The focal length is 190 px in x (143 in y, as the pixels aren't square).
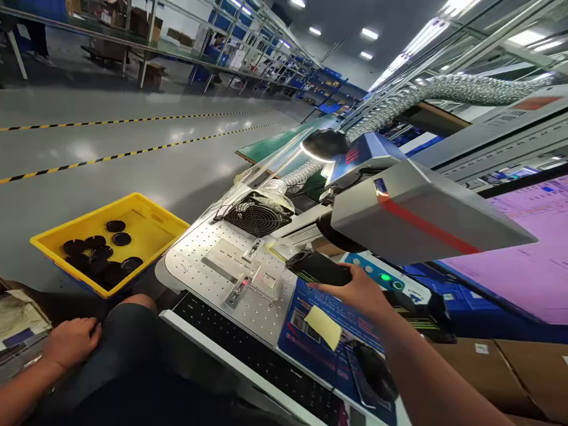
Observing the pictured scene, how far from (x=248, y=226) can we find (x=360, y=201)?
354mm

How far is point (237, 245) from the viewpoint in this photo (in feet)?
1.838

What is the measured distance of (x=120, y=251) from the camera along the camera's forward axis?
61.8 centimetres

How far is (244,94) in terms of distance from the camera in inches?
295.98

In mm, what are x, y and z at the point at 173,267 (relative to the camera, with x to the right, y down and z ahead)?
(-236, 169, 377)

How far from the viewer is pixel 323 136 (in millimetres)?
456

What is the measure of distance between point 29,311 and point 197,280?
412 mm

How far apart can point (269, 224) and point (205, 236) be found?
19.7cm

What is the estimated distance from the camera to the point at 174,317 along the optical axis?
13.37 inches

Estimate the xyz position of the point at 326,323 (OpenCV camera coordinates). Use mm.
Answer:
(103, 388, 593)

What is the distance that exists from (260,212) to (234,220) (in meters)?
0.098

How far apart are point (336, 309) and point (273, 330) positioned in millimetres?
265

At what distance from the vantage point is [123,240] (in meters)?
0.639

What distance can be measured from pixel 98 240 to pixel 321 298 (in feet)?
2.888

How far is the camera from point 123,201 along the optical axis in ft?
2.151

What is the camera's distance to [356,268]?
20.71 inches

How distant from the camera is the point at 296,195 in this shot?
47.84 inches

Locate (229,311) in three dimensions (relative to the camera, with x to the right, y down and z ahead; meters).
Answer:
(-0.110, 0.292, 0.409)
